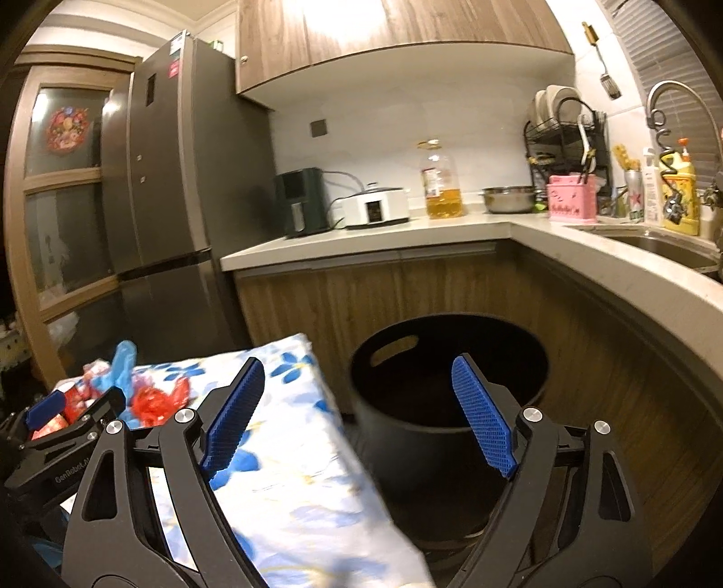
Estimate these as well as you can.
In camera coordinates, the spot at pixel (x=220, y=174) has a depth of 921 mm.
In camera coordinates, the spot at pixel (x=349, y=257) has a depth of 851 mm.
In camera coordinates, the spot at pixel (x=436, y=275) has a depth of 808 mm.
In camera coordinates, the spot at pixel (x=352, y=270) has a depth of 861 mm.
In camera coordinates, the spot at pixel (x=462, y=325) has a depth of 371 mm.
